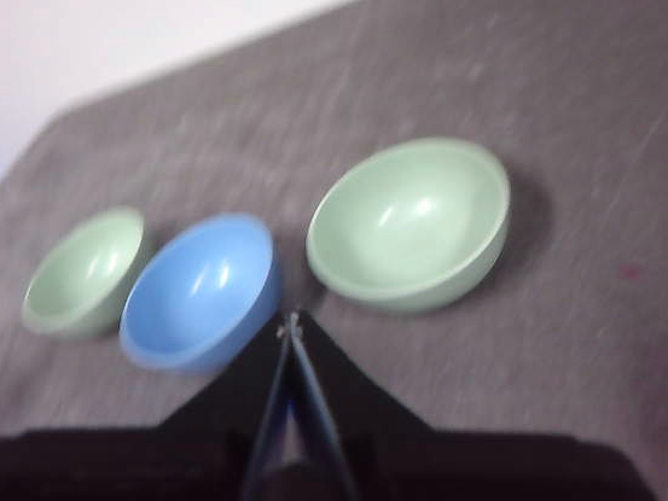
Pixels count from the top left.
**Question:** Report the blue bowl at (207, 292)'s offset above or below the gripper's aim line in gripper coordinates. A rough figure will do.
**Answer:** Down: 16 cm

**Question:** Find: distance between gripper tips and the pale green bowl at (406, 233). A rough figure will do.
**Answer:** 29 cm

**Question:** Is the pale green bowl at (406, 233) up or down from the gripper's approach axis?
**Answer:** Down

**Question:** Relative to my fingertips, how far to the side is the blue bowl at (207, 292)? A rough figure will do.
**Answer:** Left: 7 cm

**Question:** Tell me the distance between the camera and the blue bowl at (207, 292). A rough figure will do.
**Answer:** 47 cm

